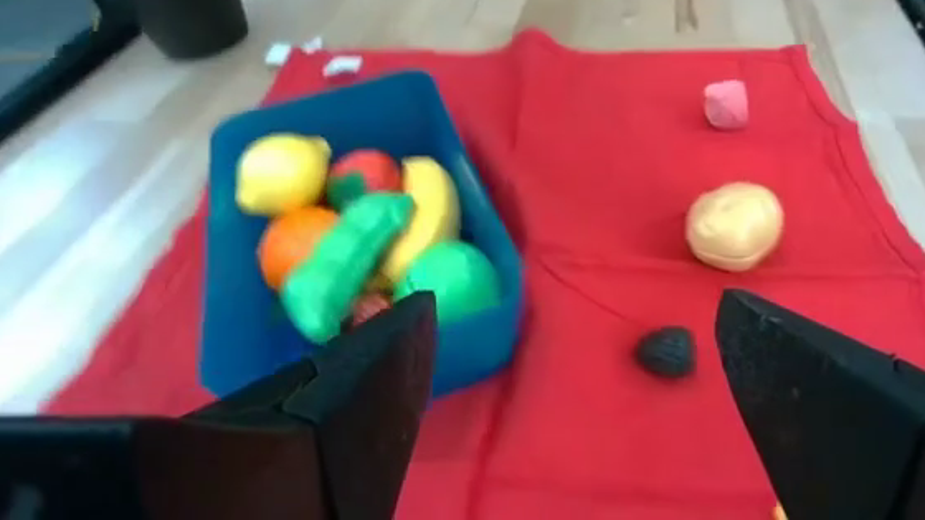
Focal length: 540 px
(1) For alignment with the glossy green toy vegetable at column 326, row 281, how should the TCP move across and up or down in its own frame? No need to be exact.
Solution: The gripper should go 93 mm left and 45 mm down.
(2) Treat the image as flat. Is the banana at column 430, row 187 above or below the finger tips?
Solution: The banana at column 430, row 187 appears above the finger tips in the image.
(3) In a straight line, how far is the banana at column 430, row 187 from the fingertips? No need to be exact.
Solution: Something like 201 mm.
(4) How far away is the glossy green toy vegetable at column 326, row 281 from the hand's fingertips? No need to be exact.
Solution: Estimated at 153 mm.
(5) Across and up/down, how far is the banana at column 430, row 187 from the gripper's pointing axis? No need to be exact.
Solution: To center the banana at column 430, row 187 on the tool axis, the gripper moves 58 mm left and 25 mm down.
